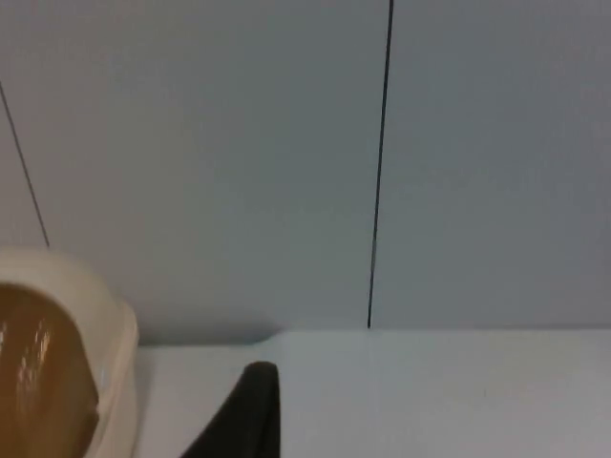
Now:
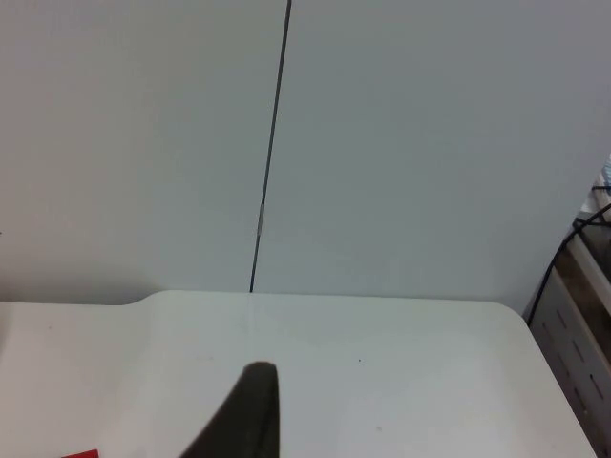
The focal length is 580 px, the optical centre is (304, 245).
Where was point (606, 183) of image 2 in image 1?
out of view
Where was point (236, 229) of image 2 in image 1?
[348, 268]
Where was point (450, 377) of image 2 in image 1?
[582, 405]
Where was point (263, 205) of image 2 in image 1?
[372, 243]
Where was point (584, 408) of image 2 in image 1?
out of view
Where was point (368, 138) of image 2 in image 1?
[471, 169]
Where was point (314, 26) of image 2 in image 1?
[409, 72]
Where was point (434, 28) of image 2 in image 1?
[527, 57]
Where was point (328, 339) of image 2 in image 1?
[449, 371]
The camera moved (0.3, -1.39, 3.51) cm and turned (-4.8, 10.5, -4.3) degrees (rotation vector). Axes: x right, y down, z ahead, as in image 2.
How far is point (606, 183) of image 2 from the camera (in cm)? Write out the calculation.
Same point in image 1: out of view, so can't triangulate
Estimated depth ~ 102.5 cm
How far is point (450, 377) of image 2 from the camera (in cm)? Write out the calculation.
Same point in image 1: (582, 405)
Lens distortion: small
With the camera's turn undone = (582, 405) rotated by (4.8, -10.5, 4.3) degrees = (447, 360)
Shift in y = 360 - 377 = -17 px
Pixels from centre = 360 - 245 = 115 px
Depth = (focal length * move down - pixels from centre * move ahead) / shift = (580 * (-1.39) - 115 * 3.51) / (-17) = (-806.2 - 403.65) / (-17) = -1209.85 / (-17) = 71.2 cm
